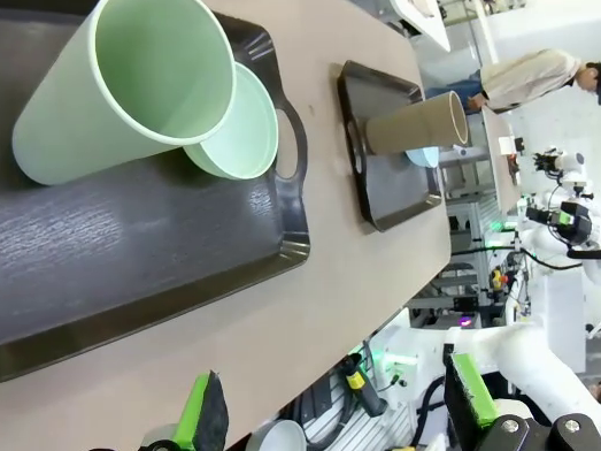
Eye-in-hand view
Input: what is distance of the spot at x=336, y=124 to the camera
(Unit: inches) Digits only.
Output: 25.0
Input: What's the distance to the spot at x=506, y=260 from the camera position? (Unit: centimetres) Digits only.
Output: 238.7
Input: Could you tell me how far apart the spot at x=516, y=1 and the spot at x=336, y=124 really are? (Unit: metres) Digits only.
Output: 4.585
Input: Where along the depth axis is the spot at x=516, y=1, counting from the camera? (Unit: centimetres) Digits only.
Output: 378.6
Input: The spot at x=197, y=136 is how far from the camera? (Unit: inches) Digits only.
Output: 7.5
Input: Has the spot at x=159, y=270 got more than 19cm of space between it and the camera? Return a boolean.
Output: True
